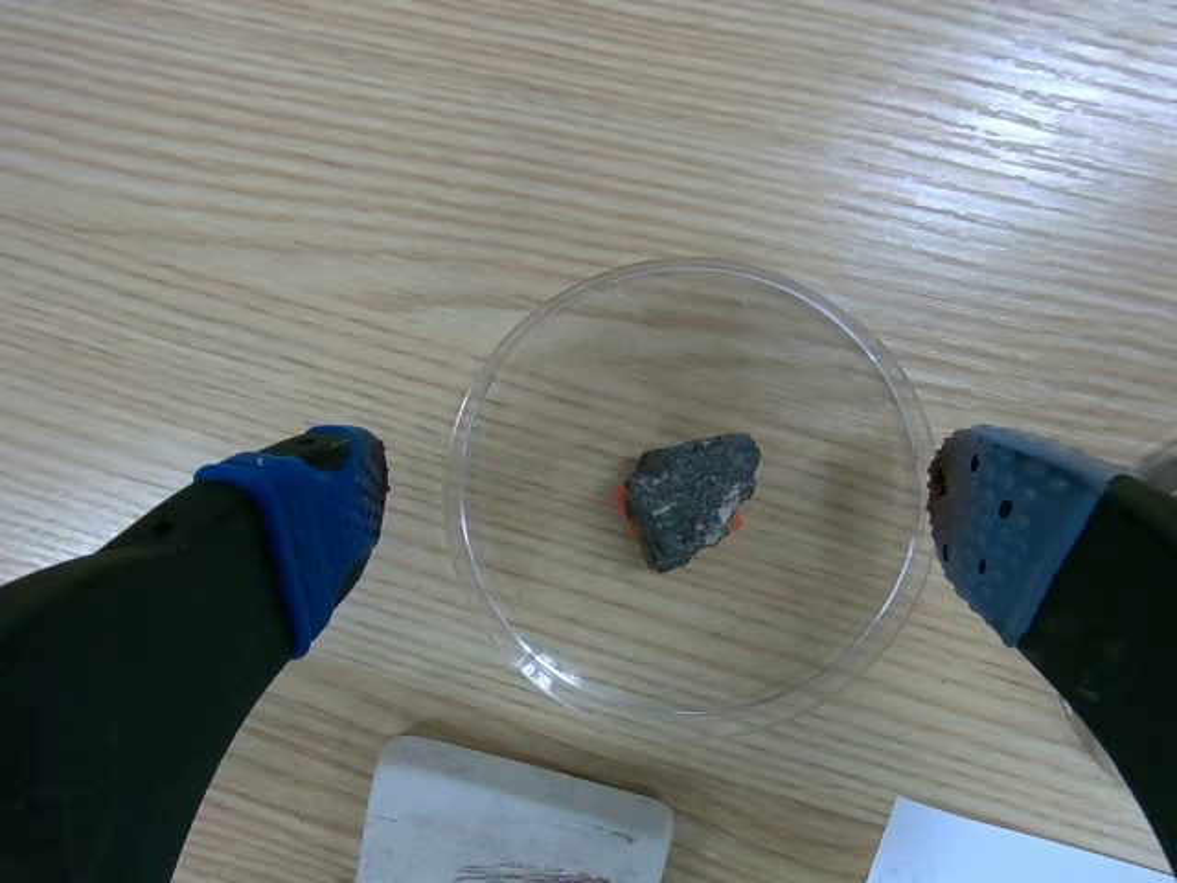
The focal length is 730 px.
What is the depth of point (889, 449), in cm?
14.0
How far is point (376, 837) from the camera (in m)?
0.151
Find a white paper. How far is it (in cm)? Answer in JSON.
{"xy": [929, 845], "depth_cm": 15.1}
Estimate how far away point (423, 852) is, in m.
0.151
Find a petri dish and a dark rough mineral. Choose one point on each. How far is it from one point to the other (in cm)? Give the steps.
Petri dish: pixel (659, 354), depth ~ 14.3 cm
Dark rough mineral: pixel (685, 488), depth ~ 13.6 cm
Offset in the image plane ~ 2.6 cm
Depth offset = 14.3 - 13.6 = 0.7 cm
Straight-line distance = sqrt(offset in the image plane**2 + depth offset**2) = sqrt(2.6**2 + 0.7**2) = 2.7 cm
